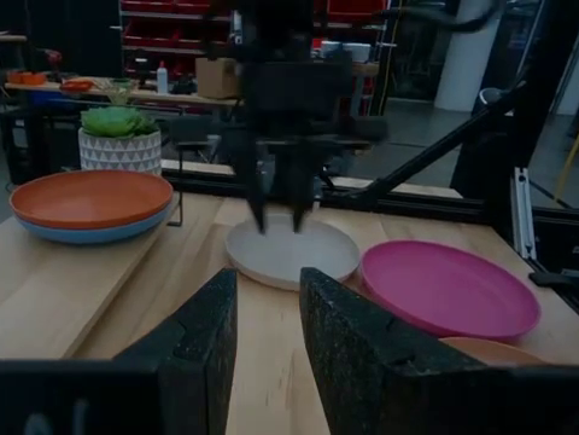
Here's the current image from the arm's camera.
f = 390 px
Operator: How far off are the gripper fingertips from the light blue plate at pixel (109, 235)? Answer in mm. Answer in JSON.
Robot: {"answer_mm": 369}
